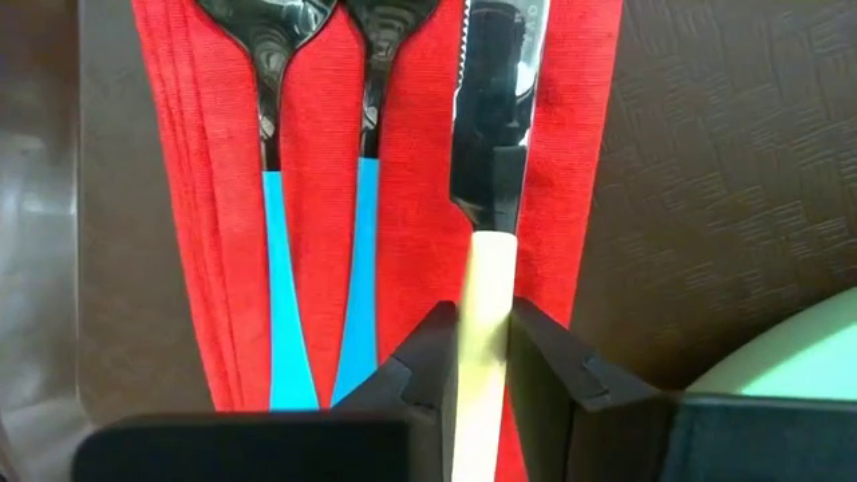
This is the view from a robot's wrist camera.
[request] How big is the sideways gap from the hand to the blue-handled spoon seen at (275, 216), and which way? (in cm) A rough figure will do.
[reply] Maybe 6 centimeters left.
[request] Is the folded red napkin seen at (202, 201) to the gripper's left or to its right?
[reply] Confirmed: left.
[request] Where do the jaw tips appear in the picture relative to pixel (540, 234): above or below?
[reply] In the picture, the jaw tips are below pixel (540, 234).
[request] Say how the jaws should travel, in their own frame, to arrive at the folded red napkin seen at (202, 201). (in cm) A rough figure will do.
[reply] It's 8 centimeters left, 2 centimeters up and 3 centimeters forward in the gripper's frame.
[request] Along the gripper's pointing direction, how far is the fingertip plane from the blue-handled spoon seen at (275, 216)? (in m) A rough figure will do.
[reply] 0.02 meters forward.
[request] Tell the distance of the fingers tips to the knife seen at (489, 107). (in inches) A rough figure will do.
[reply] I'd put it at 2 inches.
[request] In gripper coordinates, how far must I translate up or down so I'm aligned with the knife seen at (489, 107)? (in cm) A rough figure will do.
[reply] The up/down move of the end effector in its own frame that lines it up with the knife seen at (489, 107) is 5 centimeters up.
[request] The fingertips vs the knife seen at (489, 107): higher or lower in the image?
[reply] In the image, the fingertips appear lower than the knife seen at (489, 107).
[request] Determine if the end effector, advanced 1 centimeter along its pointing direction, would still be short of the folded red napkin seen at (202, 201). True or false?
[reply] True.
